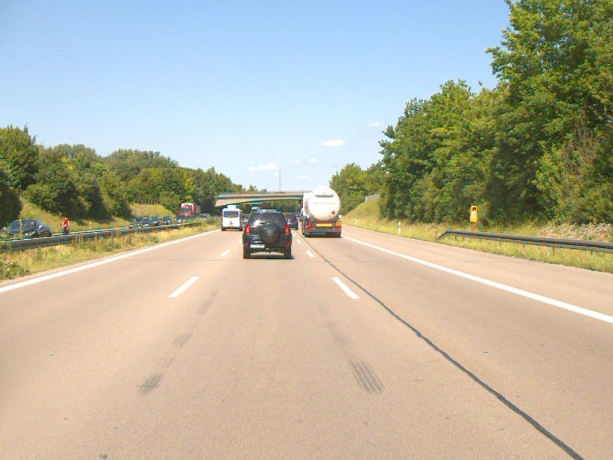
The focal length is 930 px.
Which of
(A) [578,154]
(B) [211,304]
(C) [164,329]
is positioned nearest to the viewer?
(C) [164,329]

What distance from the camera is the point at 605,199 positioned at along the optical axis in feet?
129

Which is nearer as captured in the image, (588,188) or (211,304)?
(211,304)

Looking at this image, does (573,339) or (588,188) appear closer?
(573,339)

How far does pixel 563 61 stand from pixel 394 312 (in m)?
38.7

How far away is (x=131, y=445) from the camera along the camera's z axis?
6.25 meters

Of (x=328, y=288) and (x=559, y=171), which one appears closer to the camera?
(x=328, y=288)

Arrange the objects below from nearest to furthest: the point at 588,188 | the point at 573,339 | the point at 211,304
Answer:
the point at 573,339
the point at 211,304
the point at 588,188

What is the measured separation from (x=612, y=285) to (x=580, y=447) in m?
15.3

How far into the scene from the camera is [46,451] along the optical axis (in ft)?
20.0

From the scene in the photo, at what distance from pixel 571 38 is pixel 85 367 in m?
43.7

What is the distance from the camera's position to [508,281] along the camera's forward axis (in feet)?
72.9

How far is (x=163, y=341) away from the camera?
11.4 m

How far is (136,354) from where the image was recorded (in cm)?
1034

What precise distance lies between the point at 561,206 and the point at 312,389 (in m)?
39.3

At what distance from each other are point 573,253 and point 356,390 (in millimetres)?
24296

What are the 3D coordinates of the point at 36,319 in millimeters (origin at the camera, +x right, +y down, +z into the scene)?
(-4041, 1278, 13817)

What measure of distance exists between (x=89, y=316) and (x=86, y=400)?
21.5 ft

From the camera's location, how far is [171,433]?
261 inches

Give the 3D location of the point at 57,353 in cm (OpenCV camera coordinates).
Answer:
(-282, 133, 1043)

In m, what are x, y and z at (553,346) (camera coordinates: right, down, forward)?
(2.96, 1.33, 11.19)

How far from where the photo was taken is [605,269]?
27.0 meters

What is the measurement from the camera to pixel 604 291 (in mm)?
19009
